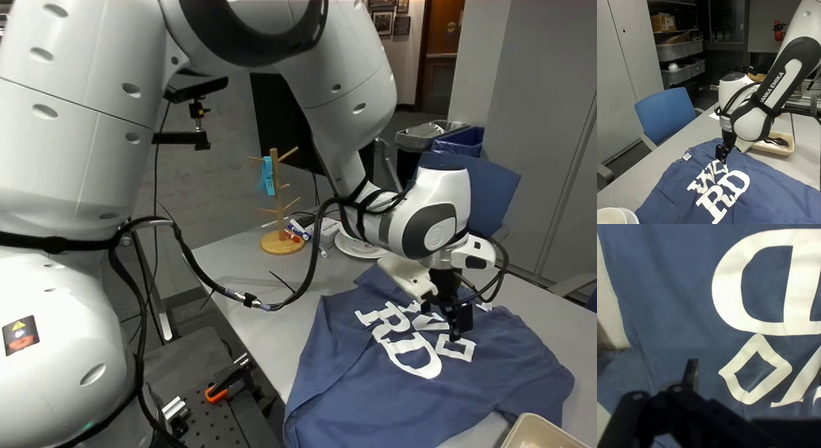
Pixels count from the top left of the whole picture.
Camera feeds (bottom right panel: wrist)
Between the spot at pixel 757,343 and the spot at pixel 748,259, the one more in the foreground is the spot at pixel 748,259.
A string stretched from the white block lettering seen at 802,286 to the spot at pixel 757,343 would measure 7.8 centimetres.
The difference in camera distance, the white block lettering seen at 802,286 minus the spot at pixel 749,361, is -4.6 centimetres.
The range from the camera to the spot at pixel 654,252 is 23.9 centimetres.
